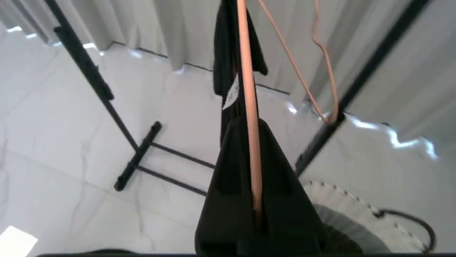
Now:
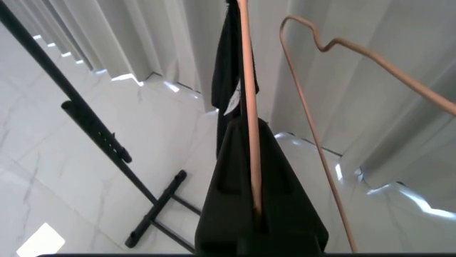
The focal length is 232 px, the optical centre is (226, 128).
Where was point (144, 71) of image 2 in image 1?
[105, 40]
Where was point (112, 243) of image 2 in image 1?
[102, 191]
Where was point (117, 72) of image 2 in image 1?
hidden
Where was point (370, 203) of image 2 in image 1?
[317, 128]
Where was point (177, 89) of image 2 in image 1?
[141, 55]
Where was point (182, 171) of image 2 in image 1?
[157, 122]
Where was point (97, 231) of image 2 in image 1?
[85, 183]
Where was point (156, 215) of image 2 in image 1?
[138, 161]
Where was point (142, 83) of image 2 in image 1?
[103, 53]
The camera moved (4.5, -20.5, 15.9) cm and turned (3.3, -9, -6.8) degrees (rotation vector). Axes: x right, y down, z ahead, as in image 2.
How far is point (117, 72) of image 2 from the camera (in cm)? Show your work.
In image 1: hidden, so can't triangulate
Depth by eye ≈ 155.1 cm
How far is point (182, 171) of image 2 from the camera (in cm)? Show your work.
In image 1: (157, 122)
Lens distortion: small
With the camera's turn undone = (157, 122) rotated by (-3.3, 9, 6.8) degrees = (196, 130)
Shift in y = 130 − 171 = -41 px
Pixels from centre = 130 − 128 = 2 px
Depth = (focal length × move down − pixels from centre × move ahead) / shift = (232 × (-20.5) − 2 × 15.9) / (-41) = (-4756 − 31.8) / (-41) = -4787.8 / (-41) = 116.8 cm
